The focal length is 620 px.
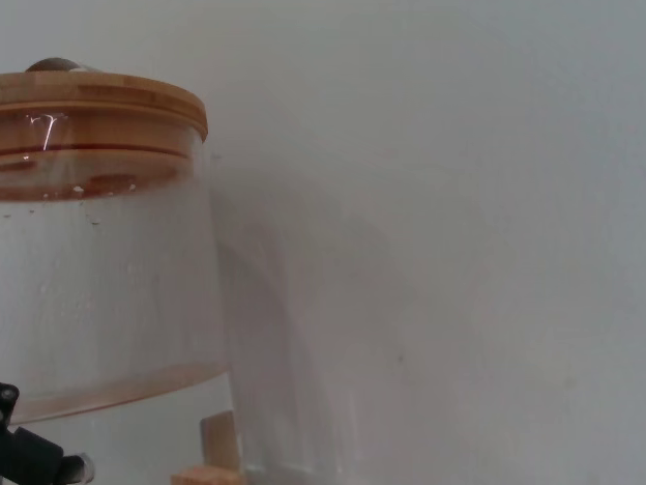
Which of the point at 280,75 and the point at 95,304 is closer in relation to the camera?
the point at 95,304

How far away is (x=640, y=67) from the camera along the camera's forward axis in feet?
1.088

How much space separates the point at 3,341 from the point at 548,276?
27.3cm

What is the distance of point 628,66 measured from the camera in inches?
13.13

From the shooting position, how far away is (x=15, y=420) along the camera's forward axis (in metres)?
0.268

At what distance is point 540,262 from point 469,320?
5.2cm

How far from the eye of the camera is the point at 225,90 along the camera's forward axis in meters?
0.418

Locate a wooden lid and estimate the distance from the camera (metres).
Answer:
(99, 102), 0.272 metres

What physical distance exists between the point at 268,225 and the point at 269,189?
24mm

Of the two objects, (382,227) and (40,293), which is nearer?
(40,293)

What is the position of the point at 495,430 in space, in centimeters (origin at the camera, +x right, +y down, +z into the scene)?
(9.9, 10.8, 36.1)

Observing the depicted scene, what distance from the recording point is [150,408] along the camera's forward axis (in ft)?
0.955

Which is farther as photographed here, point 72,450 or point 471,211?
point 471,211

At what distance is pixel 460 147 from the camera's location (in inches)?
14.33

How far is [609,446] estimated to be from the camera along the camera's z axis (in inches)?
13.40

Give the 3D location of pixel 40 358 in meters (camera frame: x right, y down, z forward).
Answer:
(-0.121, 0.049, 0.272)

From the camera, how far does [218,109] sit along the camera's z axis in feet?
1.376

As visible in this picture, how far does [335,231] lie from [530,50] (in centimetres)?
15.3

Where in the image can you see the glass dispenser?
[99, 274]
